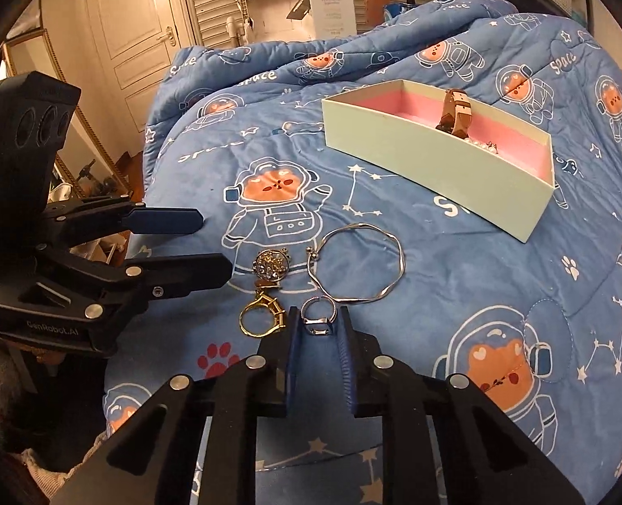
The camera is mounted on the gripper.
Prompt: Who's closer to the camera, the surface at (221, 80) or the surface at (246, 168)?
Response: The surface at (246, 168).

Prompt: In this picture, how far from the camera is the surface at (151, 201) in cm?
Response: 20.3 centimetres.

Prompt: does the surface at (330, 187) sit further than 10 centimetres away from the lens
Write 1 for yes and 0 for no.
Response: 1

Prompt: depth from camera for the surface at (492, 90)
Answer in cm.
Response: 24.5 centimetres.

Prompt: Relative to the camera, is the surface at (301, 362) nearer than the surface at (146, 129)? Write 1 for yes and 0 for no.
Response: 1

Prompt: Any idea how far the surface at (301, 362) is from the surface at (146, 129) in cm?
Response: 48.2 centimetres.

